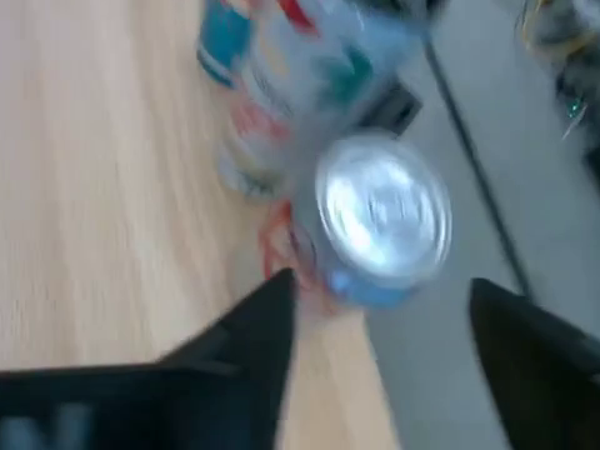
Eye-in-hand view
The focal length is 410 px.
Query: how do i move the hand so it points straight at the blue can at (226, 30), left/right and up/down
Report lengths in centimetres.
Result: left by 8.2 cm / up by 8.0 cm
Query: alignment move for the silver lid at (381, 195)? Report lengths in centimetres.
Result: left by 0.1 cm / up by 1.7 cm
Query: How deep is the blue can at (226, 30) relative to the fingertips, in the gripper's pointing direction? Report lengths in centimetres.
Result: approximately 15.0 cm
